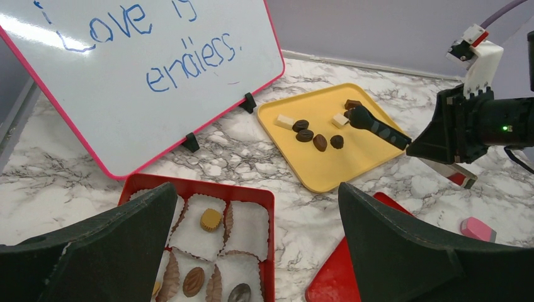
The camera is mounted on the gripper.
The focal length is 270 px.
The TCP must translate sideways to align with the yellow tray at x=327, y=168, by 11.8 cm to the right.
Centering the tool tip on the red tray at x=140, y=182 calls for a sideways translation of 17.0 cm to the left.
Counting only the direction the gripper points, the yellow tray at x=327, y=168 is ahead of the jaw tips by 23.0 cm.
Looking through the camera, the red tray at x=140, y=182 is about 37.4 cm away.
